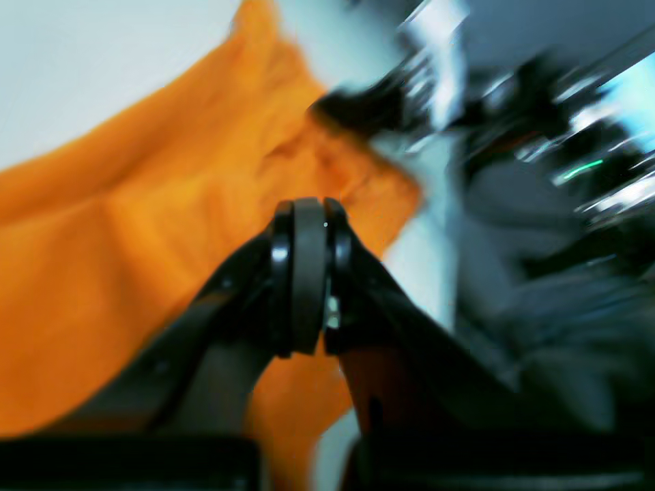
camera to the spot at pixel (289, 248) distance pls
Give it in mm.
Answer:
About 95mm.
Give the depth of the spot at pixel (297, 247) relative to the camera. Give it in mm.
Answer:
It's 93mm away.
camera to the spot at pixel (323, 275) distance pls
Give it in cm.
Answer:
About 9.4cm from the camera.
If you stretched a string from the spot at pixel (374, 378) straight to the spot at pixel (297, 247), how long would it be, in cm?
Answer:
Around 3.6cm, point to point.
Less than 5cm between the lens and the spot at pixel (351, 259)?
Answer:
No.
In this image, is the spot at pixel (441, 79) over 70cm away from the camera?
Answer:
No.
